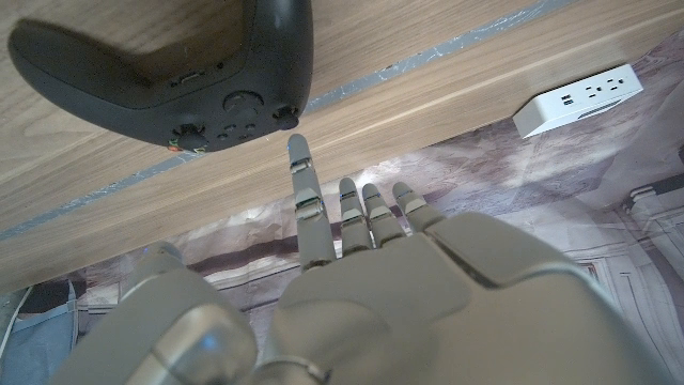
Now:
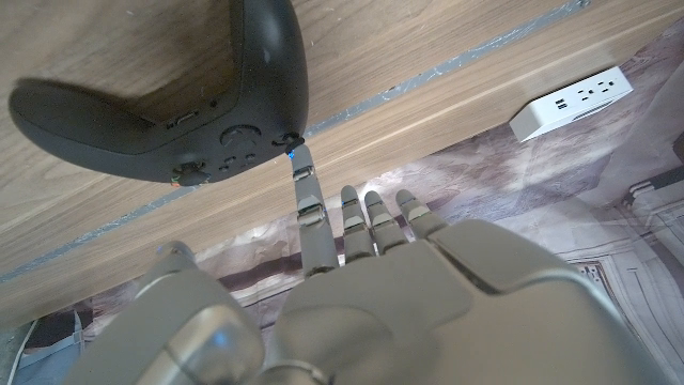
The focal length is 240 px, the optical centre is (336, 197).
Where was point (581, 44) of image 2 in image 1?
[592, 34]
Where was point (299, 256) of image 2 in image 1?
[293, 240]
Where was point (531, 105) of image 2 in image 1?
[536, 99]
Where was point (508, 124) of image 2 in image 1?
[511, 119]
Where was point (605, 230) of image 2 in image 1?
[601, 232]
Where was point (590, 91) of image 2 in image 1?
[598, 88]
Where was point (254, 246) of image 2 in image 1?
[248, 227]
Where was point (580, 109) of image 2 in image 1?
[587, 107]
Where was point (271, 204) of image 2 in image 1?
[266, 185]
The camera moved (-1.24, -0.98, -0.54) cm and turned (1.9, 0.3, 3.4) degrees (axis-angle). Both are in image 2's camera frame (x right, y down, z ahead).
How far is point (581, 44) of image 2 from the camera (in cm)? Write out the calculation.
Same point in image 1: (592, 34)
Lens distortion: small, but non-square pixels can throw off triangulation
Depth by eye ≈ 28.5 cm
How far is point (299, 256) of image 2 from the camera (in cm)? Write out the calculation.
Same point in image 1: (293, 240)
Lens distortion: small
Corrected for the turn = (293, 240) rotated by (-1.9, -0.3, -3.4) degrees = (294, 251)
Shift in x = 294 − 299 = -5 px, too small to triangulate
Depth by eye ≈ 51.3 cm
